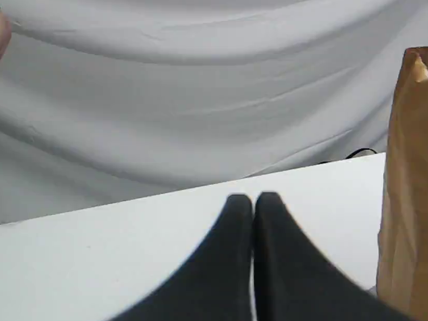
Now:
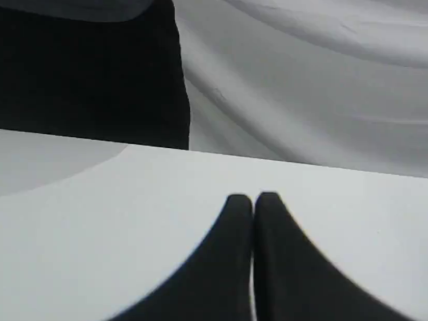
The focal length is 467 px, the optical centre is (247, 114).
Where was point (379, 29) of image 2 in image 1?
[182, 32]
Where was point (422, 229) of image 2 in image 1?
hidden
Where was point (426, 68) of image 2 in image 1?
[235, 59]
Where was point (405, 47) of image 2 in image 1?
[210, 43]
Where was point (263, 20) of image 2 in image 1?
[62, 45]
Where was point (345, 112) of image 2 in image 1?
[173, 115]
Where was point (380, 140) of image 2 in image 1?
[212, 132]
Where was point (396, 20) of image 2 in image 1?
[195, 20]
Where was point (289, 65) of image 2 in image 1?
[104, 84]
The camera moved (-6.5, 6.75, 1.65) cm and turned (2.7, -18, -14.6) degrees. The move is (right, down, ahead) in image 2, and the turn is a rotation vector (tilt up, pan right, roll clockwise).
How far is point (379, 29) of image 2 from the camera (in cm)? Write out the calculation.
Same point in image 1: (182, 32)
Lens distortion: small
Without the rotation = (182, 32) rotated by (-2.7, 18, 14.6) degrees = (349, 59)
Shift in x = 349 − 379 = -30 px
Pixels from centre = 349 − 247 = 102 px
Depth = (focal length × move right − pixels from centre × move ahead) / shift = (467 × (-6.5) − 102 × 1.65) / (-30) = (-3035.5 − 168.3) / (-30) = -3203.8 / (-30) = 106.8 cm
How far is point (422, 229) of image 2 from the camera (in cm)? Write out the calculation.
Same point in image 1: hidden, so can't triangulate
Estimated depth ≈ 55.9 cm
